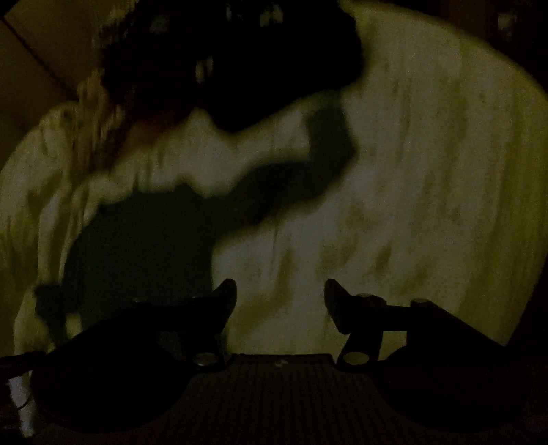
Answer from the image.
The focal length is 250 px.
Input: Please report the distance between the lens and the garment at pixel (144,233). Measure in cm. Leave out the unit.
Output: 38.0
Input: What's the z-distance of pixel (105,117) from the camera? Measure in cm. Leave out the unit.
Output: 47.1
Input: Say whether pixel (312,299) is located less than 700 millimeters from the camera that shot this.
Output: Yes
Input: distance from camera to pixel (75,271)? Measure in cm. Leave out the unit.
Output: 38.9
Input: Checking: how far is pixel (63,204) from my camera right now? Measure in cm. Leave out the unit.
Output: 42.8
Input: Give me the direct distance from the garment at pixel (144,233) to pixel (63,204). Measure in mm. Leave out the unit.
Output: 282
